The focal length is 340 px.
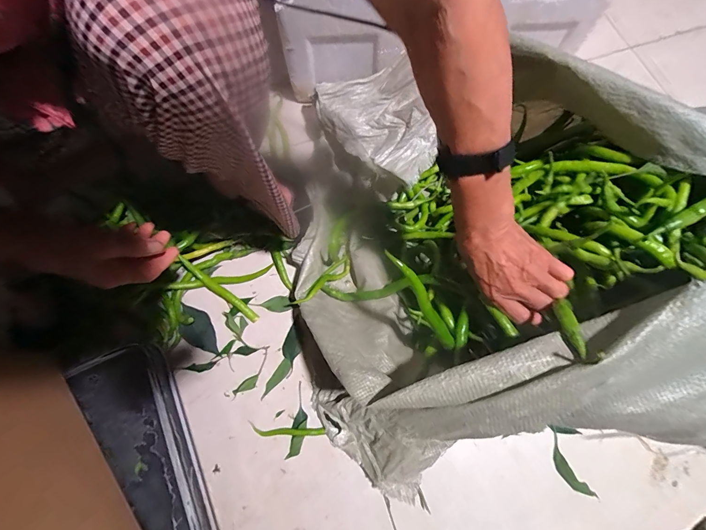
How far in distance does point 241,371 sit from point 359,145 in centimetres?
41.0

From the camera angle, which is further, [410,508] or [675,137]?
[410,508]

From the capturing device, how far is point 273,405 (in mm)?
526

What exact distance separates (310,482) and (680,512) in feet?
1.70

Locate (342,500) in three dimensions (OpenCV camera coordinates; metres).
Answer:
(-0.016, 0.333, 0.497)

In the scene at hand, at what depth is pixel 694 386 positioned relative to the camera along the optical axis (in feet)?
1.07

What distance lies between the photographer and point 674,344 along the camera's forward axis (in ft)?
0.99

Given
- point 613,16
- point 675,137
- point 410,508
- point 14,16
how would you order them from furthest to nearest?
1. point 613,16
2. point 410,508
3. point 675,137
4. point 14,16

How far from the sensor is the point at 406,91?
0.54m

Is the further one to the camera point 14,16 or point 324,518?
point 324,518

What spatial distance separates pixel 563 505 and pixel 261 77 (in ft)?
2.10

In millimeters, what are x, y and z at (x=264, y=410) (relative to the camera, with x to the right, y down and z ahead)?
(-135, 218, 525)

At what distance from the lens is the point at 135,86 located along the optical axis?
195mm

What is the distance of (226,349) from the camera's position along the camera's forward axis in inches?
21.48

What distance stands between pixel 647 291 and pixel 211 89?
0.45m

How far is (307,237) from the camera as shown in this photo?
52.5 cm

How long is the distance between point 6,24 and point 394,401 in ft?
1.37

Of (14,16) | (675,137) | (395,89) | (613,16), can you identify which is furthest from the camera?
(613,16)

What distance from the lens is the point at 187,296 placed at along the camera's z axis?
0.56 meters

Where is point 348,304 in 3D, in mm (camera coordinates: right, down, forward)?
(-8, 61, 541)

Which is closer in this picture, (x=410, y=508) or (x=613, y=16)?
(x=410, y=508)

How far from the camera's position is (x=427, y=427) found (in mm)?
400

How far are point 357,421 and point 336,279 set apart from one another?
8.45 inches
